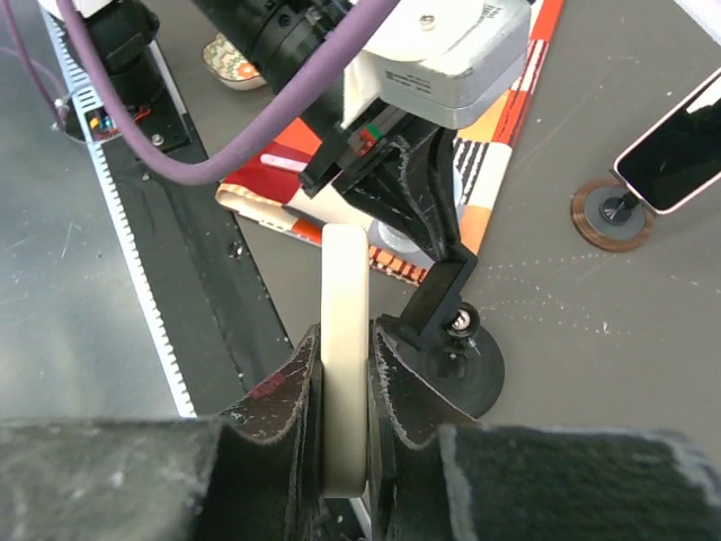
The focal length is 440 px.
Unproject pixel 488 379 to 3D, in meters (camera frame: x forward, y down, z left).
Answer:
(0.447, 0.106, -0.130)

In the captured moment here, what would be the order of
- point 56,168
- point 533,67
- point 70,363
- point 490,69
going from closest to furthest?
point 490,69 → point 70,363 → point 56,168 → point 533,67

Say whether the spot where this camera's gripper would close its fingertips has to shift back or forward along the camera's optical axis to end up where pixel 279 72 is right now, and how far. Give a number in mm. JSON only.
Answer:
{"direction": "forward", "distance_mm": 63}

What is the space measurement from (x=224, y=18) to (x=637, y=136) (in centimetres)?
54.9

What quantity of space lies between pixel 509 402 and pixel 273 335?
0.256 metres

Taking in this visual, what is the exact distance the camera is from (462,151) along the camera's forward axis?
544 mm

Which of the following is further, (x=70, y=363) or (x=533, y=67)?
(x=533, y=67)

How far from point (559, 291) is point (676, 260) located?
0.481 ft

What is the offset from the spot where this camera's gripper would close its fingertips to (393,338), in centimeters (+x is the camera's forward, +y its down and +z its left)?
(12.9, 2.0, -2.5)

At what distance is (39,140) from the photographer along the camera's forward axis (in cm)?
55.1

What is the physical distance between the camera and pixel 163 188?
527mm

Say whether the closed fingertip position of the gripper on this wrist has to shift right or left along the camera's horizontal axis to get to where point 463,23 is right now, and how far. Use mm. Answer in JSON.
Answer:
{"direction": "right", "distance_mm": 35}

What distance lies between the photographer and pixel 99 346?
0.463 m

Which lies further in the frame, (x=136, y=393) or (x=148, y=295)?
(x=148, y=295)

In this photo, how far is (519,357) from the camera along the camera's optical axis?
1.527ft

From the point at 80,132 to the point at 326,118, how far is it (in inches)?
19.45

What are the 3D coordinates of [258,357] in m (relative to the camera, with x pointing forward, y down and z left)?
(0.462, 0.087, 0.107)

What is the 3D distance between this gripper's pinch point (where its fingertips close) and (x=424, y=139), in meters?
0.096

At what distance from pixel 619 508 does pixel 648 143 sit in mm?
503

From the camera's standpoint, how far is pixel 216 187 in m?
0.529

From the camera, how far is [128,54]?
475mm

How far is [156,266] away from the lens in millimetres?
493

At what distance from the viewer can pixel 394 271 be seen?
0.489m

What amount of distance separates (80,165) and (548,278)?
57.5 cm

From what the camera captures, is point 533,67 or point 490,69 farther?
point 533,67

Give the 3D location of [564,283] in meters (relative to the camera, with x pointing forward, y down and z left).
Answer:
(0.493, 0.010, -0.229)

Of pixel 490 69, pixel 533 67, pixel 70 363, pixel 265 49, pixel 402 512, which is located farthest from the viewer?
pixel 533 67
